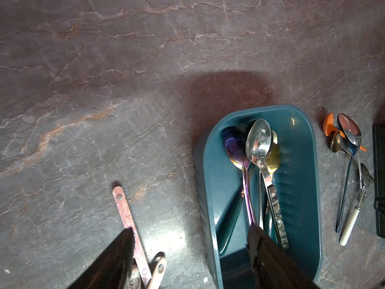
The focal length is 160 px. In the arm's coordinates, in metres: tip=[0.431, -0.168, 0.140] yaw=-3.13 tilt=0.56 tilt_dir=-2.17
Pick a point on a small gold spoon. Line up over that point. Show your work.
Small gold spoon: at (273, 157)
Going straight down, the gripper lands at: (159, 183)
Gap right in the picture ≈ 0.171 m
Gap up in the picture ≈ 0.027 m
Picture right, in the arm's axes = (cos(yaw), sin(yaw)) = (cos(-3.13), sin(-3.13)) = (-1.000, -0.012)
Picture up, in the arm's axes = (-sin(yaw), cos(yaw)) = (0.012, -1.000)
Move = gap right × picture right + gap up × picture up = 0.171 × (-1.000, -0.012) + 0.027 × (0.012, -1.000) = (-0.171, -0.029) m
Target = tip + move = (0.431, -0.168) + (-0.171, -0.029) = (0.260, -0.197) m
Distance to move = √((-0.171)² + (-0.029)²) = 0.173 m
Already lined up (within 0.02 m)? 0.173 ≥ 0.02, so no
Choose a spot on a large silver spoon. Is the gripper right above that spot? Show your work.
Large silver spoon: at (259, 142)
Going straight down, the gripper lands at: (159, 183)
Gap right in the picture ≈ 0.128 m
Gap up in the picture ≈ 0.050 m
Picture right, in the arm's axes = (cos(yaw), sin(yaw)) = (cos(-3.13), sin(-3.13)) = (-1.000, -0.012)
Picture up, in the arm's axes = (-sin(yaw), cos(yaw)) = (0.012, -1.000)
Move = gap right × picture right + gap up × picture up = 0.128 × (-1.000, -0.012) + 0.050 × (0.012, -1.000) = (-0.127, -0.052) m
Target = tip + move = (0.431, -0.168) + (-0.127, -0.052) = (0.304, -0.220) m
Distance to move = √((-0.127)² + (-0.052)²) = 0.137 m
Lined up (within 0.02 m)? 0.137 ≥ 0.02, so no
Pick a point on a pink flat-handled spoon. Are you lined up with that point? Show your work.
Pink flat-handled spoon: at (126, 215)
Going straight down, the gripper lands at: (159, 183)
Gap right in the picture ≈ -0.039 m
Gap up in the picture ≈ -0.030 m
Picture right, in the arm's axes = (cos(yaw), sin(yaw)) = (cos(-3.13), sin(-3.13)) = (-1.000, -0.012)
Picture up, in the arm's axes = (-sin(yaw), cos(yaw)) = (0.012, -1.000)
Move = gap right × picture right + gap up × picture up = -0.039 × (-1.000, -0.012) + (-0.030) × (0.012, -1.000) = (0.039, 0.030) m
Target = tip + move = (0.431, -0.168) + (0.039, 0.030) = (0.470, -0.138) m
Distance to move = √(0.039² + 0.030²) = 0.049 m
Lined up (within 0.02 m)? 0.049 ≥ 0.02, so no
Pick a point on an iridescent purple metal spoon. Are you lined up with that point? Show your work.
Iridescent purple metal spoon: at (234, 145)
Going straight down, the gripper lands at: (159, 183)
Gap right in the picture ≈ 0.106 m
Gap up in the picture ≈ 0.046 m
Picture right, in the arm's axes = (cos(yaw), sin(yaw)) = (cos(-3.13), sin(-3.13)) = (-1.000, -0.012)
Picture up, in the arm's axes = (-sin(yaw), cos(yaw)) = (0.012, -1.000)
Move = gap right × picture right + gap up × picture up = 0.106 × (-1.000, -0.012) + 0.046 × (0.012, -1.000) = (-0.105, -0.047) m
Target = tip + move = (0.431, -0.168) + (-0.105, -0.047) = (0.326, -0.215) m
Distance to move = √((-0.105)² + (-0.047)²) = 0.115 m
Lined up (within 0.02 m)? 0.115 ≥ 0.02, so no
